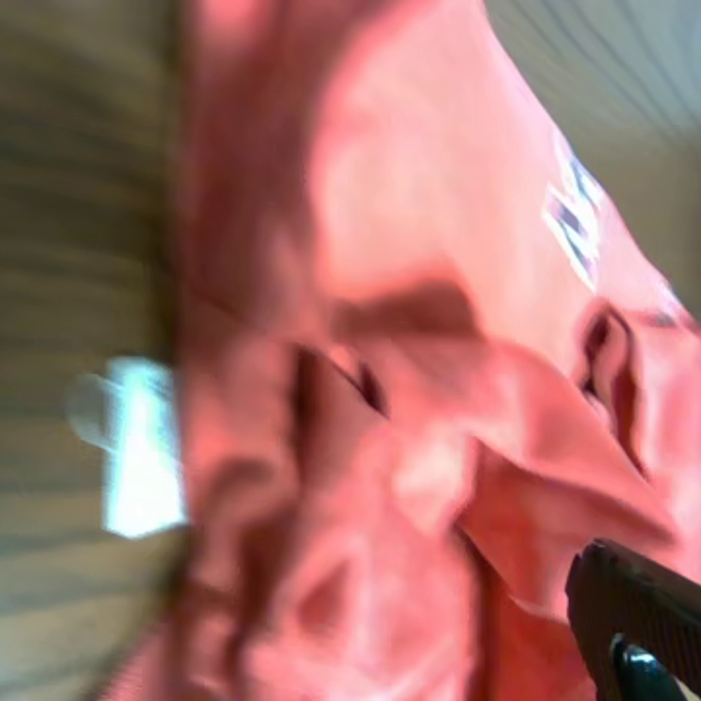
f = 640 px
approach-axis distance from the jaw tips to the fabric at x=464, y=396	6 centimeters
gripper lateral delta to the fabric	Right: 5 centimeters
